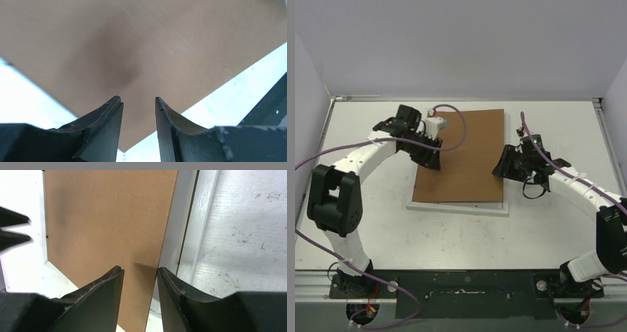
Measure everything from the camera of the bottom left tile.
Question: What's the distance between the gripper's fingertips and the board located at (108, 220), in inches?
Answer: 3.2 inches

